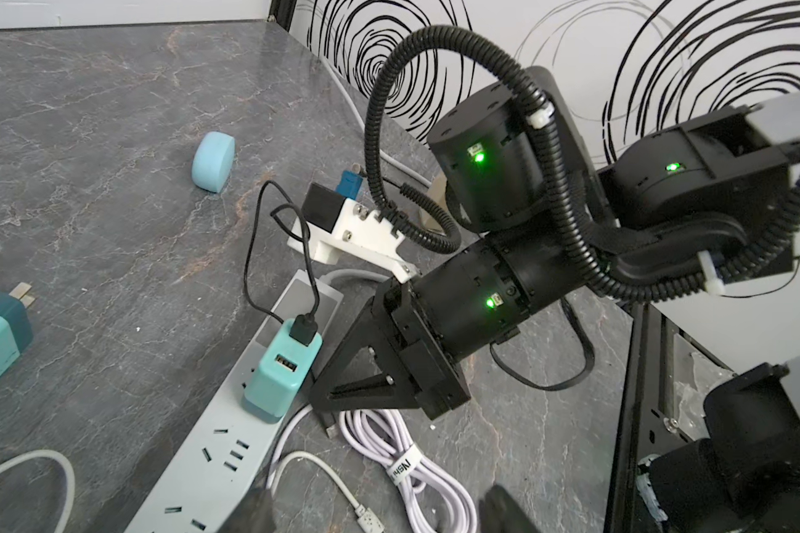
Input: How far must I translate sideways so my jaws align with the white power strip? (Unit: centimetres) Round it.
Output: left 9
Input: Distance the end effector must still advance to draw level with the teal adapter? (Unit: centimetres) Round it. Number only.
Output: 11
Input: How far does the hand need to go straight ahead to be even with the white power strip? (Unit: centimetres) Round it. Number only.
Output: 10
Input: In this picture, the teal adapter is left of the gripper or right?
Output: left
